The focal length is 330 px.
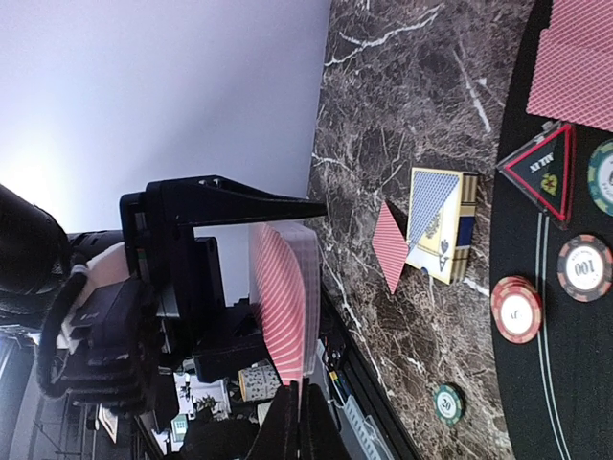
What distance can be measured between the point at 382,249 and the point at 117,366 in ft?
1.05

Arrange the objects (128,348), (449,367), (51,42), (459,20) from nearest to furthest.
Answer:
(128,348)
(459,20)
(449,367)
(51,42)

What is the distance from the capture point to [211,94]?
1.706 ft

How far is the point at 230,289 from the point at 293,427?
681mm

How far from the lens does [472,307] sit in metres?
0.24

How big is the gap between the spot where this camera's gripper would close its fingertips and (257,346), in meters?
0.07

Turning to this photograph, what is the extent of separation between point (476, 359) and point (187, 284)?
231mm

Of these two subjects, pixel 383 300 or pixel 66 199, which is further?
pixel 66 199

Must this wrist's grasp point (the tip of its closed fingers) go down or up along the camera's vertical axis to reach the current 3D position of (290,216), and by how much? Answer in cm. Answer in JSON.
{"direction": "up", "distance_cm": 5.9}

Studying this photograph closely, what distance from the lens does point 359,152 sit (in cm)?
41.6

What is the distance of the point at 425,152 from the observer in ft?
0.95

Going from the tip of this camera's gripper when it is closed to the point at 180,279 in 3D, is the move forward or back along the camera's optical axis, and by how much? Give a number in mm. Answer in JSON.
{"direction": "forward", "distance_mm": 63}

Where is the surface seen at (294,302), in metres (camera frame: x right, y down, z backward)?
(-0.001, 0.027, -0.123)

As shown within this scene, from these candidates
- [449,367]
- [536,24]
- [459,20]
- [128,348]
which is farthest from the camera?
[449,367]

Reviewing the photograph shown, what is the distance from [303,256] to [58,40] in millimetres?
589

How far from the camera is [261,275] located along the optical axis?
0.17 metres

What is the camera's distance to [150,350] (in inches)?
4.28

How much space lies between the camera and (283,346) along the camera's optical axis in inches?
5.17

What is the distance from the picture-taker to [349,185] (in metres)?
0.45

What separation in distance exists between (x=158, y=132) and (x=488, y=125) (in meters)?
0.51

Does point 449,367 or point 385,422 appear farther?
point 385,422

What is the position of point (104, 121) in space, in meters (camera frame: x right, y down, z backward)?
(-0.336, -0.191, -0.484)

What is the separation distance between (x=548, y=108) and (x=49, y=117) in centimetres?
67.4

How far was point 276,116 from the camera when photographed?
22.37 inches

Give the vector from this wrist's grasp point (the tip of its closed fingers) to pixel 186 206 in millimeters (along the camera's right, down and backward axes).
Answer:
(-52, -63, -52)

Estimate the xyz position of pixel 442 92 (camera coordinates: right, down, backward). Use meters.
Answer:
(0.130, -0.124, -0.258)

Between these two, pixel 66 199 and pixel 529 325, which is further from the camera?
pixel 66 199
